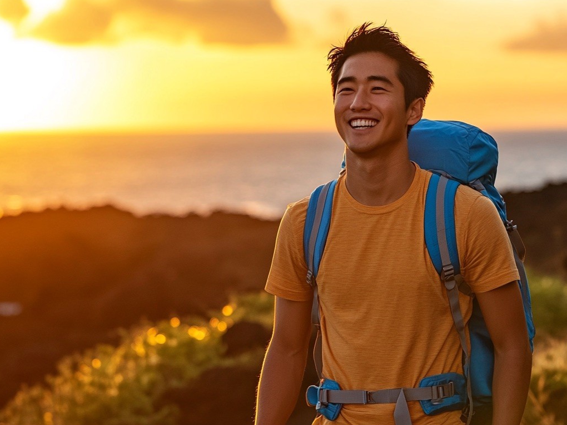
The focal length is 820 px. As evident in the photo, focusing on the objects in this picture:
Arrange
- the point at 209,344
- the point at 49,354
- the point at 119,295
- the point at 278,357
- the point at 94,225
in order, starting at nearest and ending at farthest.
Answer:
the point at 278,357, the point at 209,344, the point at 49,354, the point at 119,295, the point at 94,225

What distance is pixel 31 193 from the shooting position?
254ft

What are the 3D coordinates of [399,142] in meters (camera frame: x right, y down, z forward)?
(0.40, -0.24, 2.81)

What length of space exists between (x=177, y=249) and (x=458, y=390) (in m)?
21.9

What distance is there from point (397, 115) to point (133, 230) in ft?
89.5

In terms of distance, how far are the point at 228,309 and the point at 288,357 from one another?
8.43m

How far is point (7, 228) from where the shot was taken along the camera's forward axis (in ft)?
103

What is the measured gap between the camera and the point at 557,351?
7529 mm

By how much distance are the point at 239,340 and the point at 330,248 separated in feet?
21.0

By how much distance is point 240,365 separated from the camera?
8.43m

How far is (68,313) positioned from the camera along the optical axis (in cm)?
1977

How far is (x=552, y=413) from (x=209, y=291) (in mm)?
12236

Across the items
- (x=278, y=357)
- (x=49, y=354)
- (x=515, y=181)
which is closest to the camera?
(x=278, y=357)

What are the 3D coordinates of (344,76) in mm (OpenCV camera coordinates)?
(213, -473, 2848)

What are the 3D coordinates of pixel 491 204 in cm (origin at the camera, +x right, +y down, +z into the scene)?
(66, -2, 258)

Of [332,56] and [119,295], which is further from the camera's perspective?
[119,295]

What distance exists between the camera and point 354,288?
2705mm

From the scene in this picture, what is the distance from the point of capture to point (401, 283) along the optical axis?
2622 millimetres

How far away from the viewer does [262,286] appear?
59.7 feet

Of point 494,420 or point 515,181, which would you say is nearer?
point 494,420

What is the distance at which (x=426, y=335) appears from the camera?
266 centimetres

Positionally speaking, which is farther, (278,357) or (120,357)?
(120,357)

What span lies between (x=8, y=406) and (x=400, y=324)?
1018 centimetres
